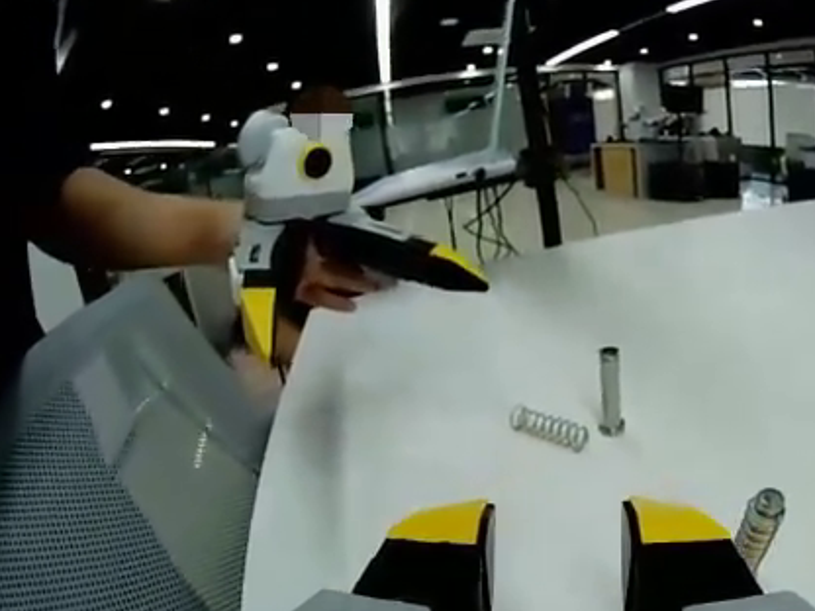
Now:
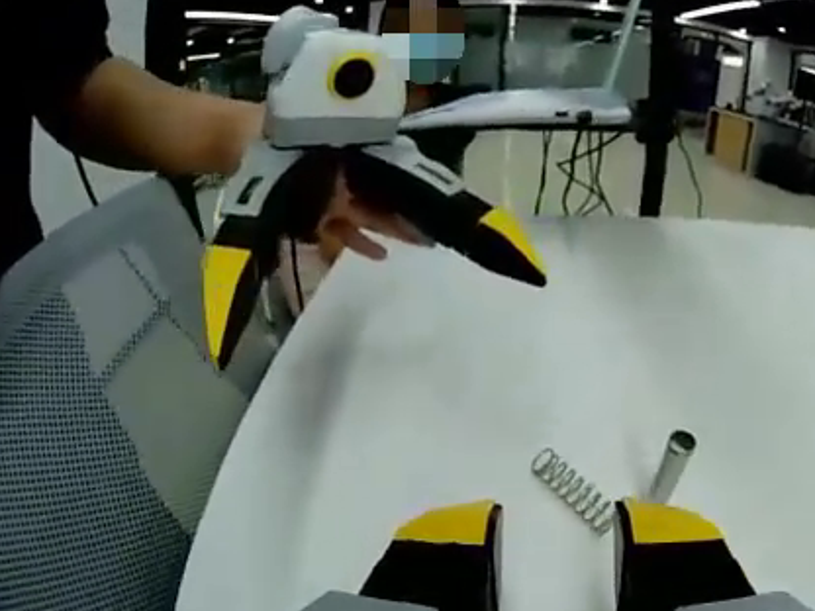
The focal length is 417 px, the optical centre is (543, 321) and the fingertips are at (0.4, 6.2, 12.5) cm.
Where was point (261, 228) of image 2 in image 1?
[273, 277]
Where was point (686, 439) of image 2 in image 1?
[614, 351]
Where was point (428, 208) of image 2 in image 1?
[387, 255]
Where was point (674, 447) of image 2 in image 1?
[606, 358]
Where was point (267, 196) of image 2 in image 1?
[270, 255]
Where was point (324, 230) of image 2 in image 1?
[301, 295]
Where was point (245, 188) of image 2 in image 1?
[251, 253]
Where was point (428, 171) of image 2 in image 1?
[380, 227]
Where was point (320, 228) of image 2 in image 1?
[298, 293]
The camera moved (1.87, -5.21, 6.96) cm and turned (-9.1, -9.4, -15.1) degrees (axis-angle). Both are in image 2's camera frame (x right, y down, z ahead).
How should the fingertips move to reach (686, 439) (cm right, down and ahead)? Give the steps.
Match in image 1: (614, 351)
Lens distortion: small
With the camera's turn undone = (614, 351) rotated by (9.1, 9.4, 15.1) degrees = (684, 313)
Disparity in y = 313 − 439 = -126 px
Pixels from centre = 313 − 321 = -8 px
Depth = (focal length × move down − pixels from centre × move ahead) ÷ disparity = (417 × (-5.21) − (-8) × 6.96) ÷ (-126) = (-2172.57 − (-55.68)) ÷ (-126) = -2116.89 ÷ (-126) = 16.8 cm
Right of the camera ≈ 6.2 cm
Down from the camera ≈ 5.1 cm
From the fingertips = (right, down, depth) − fingertips = (6.2, 5.1, 16.8) − (0.4, 6.2, 12.5) = (5.8, -1.1, 4.3) cm
Is that point where the fingertips would close? no
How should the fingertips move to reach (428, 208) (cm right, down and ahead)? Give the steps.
Match in image 1: (387, 255)
Lens distortion: small
With the camera's turn undone = (387, 255) rotated by (9.1, 9.4, 15.1) degrees = (486, 160)
Disparity in x = 486 − 428 = 58 px
Pixels from centre = 486 − 543 = -57 px
Depth = (focal length × move right − pixels from centre × move ahead) ÷ disparity = (417 × 1.87 − (-57) × 6.96) ÷ 58 = (779.79 − (-396.72)) ÷ 58 = 1176.51 ÷ 58 = 20.3 cm
Right of the camera ≈ -5.9 cm
Down from the camera ≈ -5.8 cm
From the fingertips = (right, down, depth) − fingertips = (-5.9, -5.8, 20.3) − (0.4, 6.2, 12.5) = (-6.3, -12.0, 7.8) cm
Is that point where the fingertips would close? no
